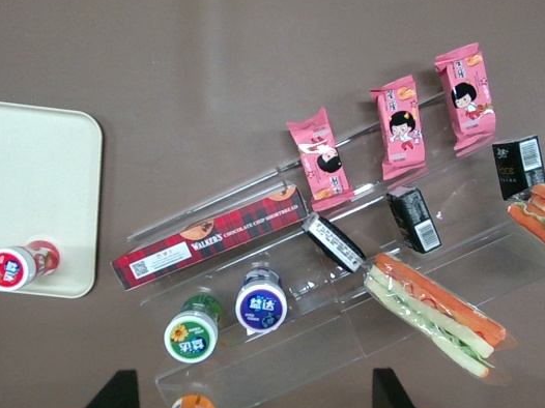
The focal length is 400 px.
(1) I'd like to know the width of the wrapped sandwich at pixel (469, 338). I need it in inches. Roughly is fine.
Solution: about 2 in
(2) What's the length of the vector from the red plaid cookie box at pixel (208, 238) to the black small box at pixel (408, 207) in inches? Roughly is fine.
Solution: about 9 in
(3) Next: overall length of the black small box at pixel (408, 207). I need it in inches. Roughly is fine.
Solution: about 3 in
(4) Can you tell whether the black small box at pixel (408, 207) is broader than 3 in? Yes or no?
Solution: no
